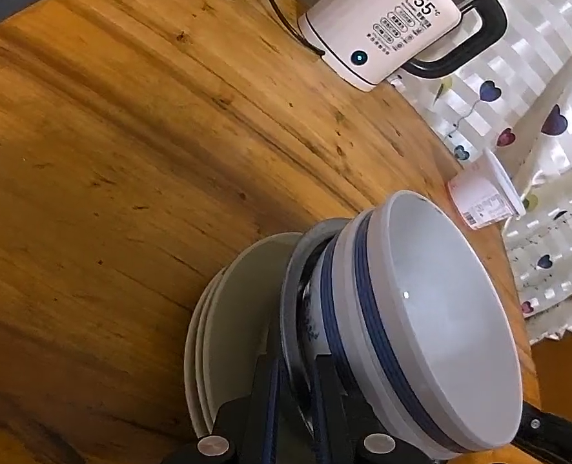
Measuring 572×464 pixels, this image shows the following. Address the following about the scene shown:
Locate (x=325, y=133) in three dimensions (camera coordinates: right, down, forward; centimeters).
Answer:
(3.7, -9.3, 36.1)

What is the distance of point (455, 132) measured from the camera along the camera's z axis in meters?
0.76

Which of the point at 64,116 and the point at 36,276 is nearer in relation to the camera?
the point at 36,276

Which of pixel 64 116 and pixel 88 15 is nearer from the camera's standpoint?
pixel 64 116

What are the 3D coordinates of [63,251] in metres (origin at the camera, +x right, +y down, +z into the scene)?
(-0.094, 0.007, 0.149)

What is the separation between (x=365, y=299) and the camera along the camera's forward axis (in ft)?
0.38

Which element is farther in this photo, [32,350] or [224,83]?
[224,83]

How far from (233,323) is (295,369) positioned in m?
0.04

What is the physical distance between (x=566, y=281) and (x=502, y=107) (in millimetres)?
602

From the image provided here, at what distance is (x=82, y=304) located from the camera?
0.474 ft

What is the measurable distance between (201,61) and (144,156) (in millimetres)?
121

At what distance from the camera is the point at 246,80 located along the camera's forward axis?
1.022 ft

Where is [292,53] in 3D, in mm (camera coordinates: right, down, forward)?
(7, -200, 410)

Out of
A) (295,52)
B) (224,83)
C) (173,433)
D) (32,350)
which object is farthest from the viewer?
(295,52)

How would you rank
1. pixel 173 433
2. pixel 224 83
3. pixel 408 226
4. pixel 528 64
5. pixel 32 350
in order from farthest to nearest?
pixel 528 64
pixel 224 83
pixel 408 226
pixel 173 433
pixel 32 350

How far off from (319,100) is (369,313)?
0.32m

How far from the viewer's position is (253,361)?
150 millimetres

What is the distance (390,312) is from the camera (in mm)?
109

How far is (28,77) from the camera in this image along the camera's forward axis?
17.0 centimetres

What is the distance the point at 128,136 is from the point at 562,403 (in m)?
1.29

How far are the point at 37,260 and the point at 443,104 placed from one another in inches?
29.49

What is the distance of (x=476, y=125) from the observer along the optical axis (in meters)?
0.73

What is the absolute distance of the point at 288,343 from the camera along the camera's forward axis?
0.422ft
